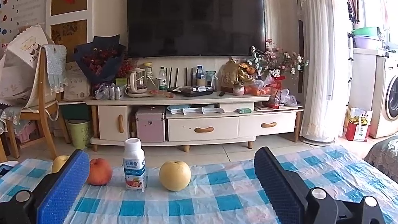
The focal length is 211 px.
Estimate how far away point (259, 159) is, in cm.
10.2
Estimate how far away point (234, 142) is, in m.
1.618
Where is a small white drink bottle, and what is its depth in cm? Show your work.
Position in the image: (134, 164)
Opposite edges: (122, 165), (145, 164)
Size in the image = sqrt((145 - 122)^2 + (165 - 164)^2) = 23 px
True size ≈ 5.5 cm
Distance = focal length * true size / size in the image = 211 * 5.5 / 23 = 50.5 cm
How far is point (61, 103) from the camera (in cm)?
163.8
